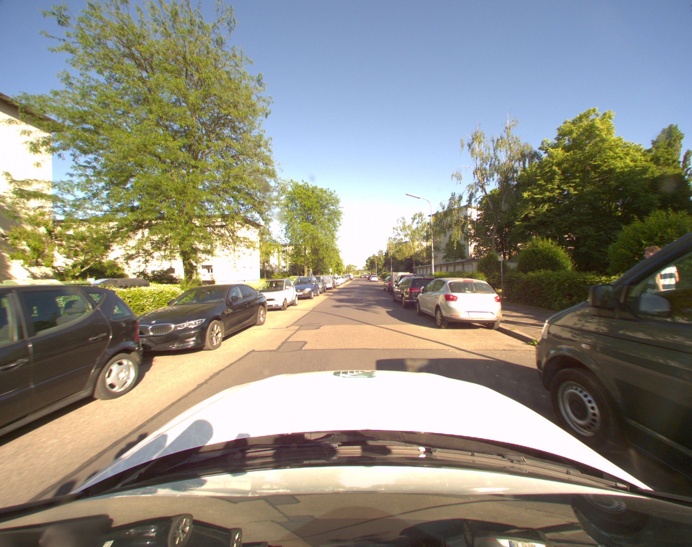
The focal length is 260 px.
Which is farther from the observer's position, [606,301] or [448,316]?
[448,316]

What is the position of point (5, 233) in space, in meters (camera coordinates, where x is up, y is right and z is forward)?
(2.42, -22.21, 16.67)

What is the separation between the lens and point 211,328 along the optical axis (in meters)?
5.74

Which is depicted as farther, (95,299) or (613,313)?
(95,299)

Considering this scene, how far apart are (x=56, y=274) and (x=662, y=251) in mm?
26640

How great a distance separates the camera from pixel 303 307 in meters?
12.8

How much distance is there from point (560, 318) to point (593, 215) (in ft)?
121

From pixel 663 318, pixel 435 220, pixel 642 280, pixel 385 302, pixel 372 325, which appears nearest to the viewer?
pixel 663 318

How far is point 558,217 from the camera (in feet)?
93.2

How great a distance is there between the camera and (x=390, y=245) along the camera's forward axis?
55571 mm

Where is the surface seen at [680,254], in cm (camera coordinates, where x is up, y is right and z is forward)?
(12, 220, 172)

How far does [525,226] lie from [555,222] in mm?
2826

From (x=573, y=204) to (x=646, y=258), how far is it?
35301 mm

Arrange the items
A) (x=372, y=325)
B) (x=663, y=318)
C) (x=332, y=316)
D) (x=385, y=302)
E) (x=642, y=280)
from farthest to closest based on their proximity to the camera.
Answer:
(x=385, y=302), (x=332, y=316), (x=372, y=325), (x=642, y=280), (x=663, y=318)

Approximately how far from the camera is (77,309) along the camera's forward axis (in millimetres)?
3436

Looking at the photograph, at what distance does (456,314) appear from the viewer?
7.02 meters

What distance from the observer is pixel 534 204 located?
30.0 meters

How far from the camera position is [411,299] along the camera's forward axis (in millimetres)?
11286

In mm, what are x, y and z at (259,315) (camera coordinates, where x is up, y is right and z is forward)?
(-1390, -2980, 8433)

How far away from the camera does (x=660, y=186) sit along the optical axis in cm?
2821

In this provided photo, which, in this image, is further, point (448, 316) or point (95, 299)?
point (448, 316)

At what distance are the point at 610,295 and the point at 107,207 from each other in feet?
62.4

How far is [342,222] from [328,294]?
1510 inches
